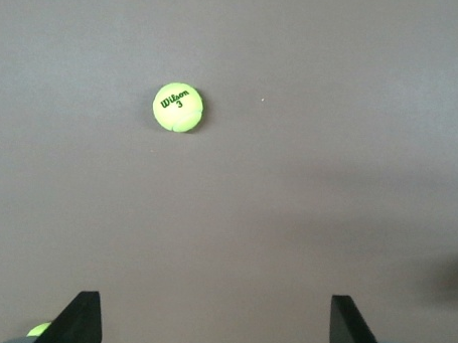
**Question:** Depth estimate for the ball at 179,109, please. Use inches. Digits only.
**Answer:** 20.7

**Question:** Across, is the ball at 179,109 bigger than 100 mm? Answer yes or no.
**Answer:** No

